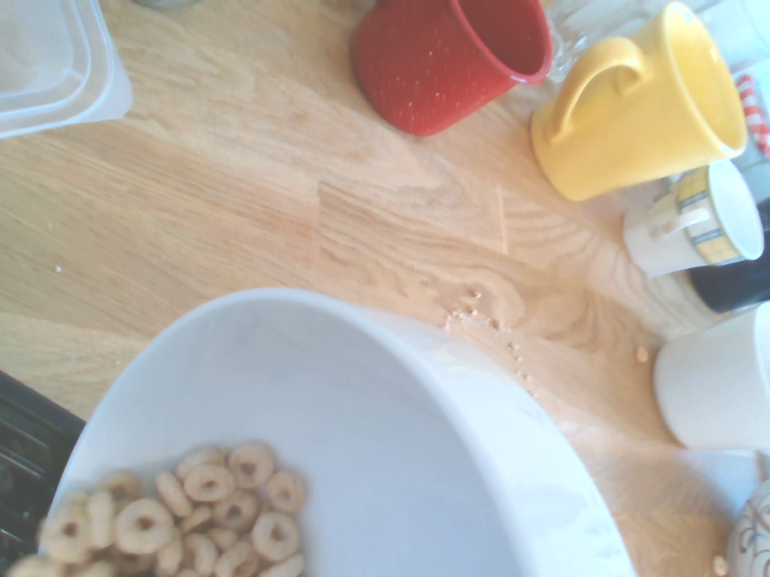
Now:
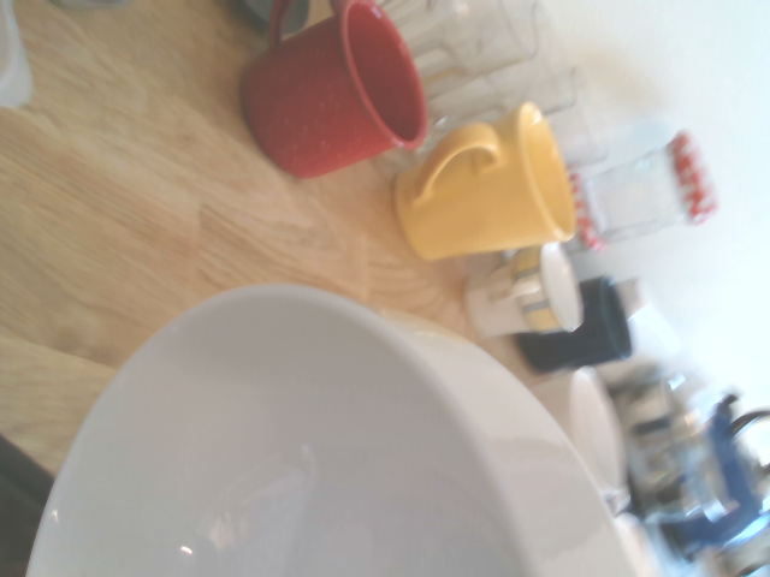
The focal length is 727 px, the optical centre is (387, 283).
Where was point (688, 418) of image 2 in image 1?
out of view
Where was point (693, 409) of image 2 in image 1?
out of view
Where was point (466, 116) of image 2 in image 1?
[605, 33]
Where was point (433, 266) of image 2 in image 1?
[584, 205]
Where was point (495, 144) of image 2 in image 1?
[636, 59]
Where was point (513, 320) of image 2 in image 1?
[681, 255]
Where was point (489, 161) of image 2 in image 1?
[633, 79]
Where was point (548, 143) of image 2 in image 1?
[703, 49]
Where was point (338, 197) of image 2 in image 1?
[467, 149]
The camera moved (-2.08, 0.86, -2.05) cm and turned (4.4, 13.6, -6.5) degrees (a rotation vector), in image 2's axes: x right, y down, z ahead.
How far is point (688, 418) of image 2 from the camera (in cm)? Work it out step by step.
Same point in image 1: out of view, so can't triangulate
Estimated depth: about 86.0 cm
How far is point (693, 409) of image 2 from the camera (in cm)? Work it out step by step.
Same point in image 1: out of view, so can't triangulate
Estimated depth: about 94.2 cm
